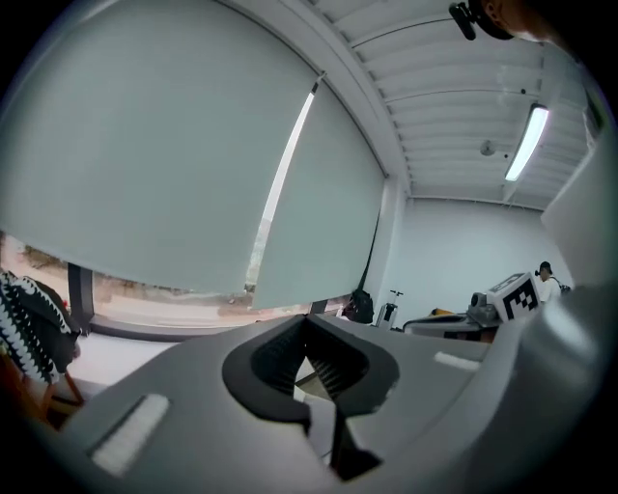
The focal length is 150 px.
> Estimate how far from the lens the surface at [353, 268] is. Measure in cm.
~171.0cm
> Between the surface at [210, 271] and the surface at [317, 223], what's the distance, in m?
~0.774m
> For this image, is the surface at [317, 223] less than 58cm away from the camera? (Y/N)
N
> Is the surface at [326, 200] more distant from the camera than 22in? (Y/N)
Y
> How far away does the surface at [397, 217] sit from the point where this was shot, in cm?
~213.4cm
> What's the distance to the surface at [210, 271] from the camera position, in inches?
~23.5in
